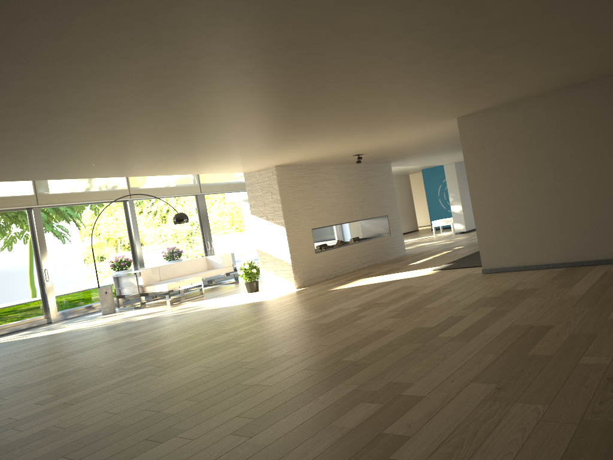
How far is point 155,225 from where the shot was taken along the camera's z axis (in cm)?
1128

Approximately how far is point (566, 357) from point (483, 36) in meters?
2.00

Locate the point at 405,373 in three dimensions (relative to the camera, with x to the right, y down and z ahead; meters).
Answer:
(0.59, 0.89, 3.14)

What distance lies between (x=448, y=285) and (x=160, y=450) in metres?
4.26

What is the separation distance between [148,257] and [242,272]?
3178 mm

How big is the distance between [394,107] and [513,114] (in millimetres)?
1801

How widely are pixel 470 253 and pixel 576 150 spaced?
12.1 ft

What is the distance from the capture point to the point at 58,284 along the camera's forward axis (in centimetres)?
959

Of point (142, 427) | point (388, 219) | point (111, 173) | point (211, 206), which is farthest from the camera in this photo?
point (211, 206)

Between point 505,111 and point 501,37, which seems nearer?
point 501,37

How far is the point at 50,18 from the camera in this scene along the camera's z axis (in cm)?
213

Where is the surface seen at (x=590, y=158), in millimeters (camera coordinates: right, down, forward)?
(3051, -695, 5702)

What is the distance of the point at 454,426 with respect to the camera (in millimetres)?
2294

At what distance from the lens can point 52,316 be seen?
370 inches

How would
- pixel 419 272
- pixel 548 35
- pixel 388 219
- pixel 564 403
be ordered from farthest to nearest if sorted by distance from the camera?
pixel 388 219
pixel 419 272
pixel 548 35
pixel 564 403

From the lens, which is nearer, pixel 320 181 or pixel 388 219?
pixel 320 181

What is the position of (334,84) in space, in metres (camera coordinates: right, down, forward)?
(0.21, -1.03, 3.92)

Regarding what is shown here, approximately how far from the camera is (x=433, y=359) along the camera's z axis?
3.32 m

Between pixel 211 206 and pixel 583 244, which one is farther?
pixel 211 206

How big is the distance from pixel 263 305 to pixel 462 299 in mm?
2890

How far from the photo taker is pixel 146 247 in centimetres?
1103

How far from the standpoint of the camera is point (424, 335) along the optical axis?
3.96 meters

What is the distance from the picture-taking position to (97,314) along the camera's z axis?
31.5ft
